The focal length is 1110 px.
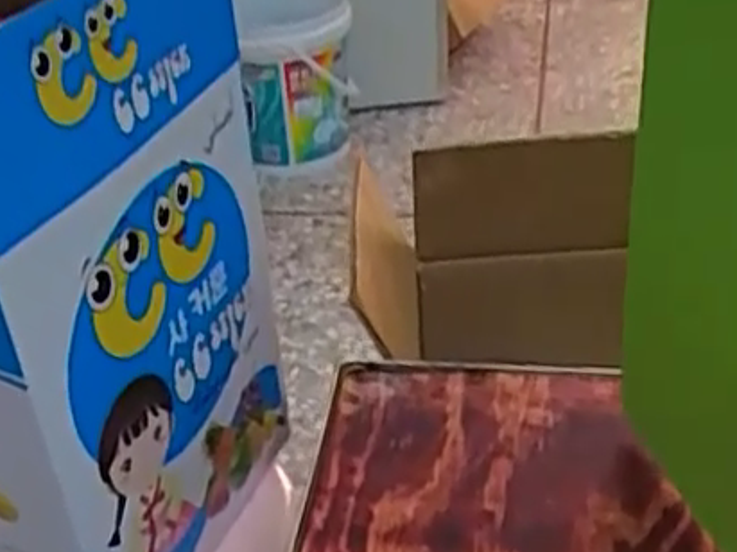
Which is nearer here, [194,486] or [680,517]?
[680,517]

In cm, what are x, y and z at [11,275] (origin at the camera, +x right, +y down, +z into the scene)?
(-20.4, 0.0, 63.2)

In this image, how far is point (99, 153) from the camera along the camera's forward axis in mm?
705

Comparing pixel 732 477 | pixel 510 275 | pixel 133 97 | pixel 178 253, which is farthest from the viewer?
pixel 510 275

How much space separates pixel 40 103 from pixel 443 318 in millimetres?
589

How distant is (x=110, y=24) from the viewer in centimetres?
70.1

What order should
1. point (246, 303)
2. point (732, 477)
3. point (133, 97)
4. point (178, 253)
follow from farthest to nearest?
point (246, 303) → point (178, 253) → point (133, 97) → point (732, 477)

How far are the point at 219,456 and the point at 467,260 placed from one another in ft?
1.115

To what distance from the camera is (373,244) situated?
3.250 ft

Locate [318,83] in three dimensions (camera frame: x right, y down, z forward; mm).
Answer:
(-106, -399, 2376)

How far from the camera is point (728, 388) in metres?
0.580

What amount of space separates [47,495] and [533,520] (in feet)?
1.057

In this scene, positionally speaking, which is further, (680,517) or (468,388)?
(468,388)

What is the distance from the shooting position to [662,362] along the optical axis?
0.588m

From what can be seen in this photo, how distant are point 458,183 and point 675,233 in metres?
0.579

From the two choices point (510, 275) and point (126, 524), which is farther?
point (510, 275)

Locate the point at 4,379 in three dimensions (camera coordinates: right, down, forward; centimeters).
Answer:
(-22.4, 6.4, 67.4)

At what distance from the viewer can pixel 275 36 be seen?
91.75 inches

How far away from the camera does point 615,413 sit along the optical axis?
739 millimetres

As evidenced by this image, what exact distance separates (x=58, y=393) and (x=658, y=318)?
36.8 cm

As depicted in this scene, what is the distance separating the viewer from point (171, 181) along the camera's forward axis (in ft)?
2.589

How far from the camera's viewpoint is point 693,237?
47.9 cm

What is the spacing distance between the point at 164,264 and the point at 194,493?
0.197m
